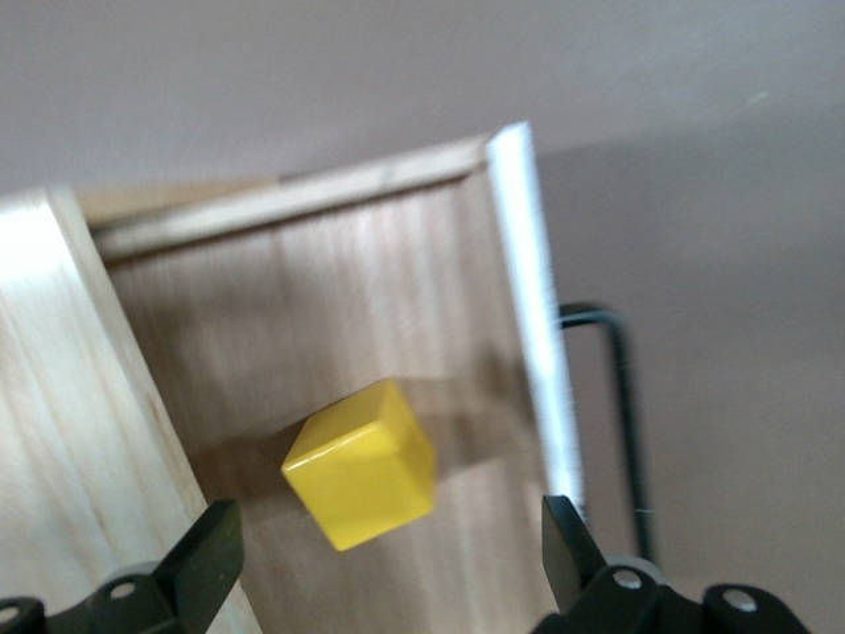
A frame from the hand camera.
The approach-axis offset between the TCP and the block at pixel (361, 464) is 46 millimetres.
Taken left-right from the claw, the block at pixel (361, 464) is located 15 millimetres left.
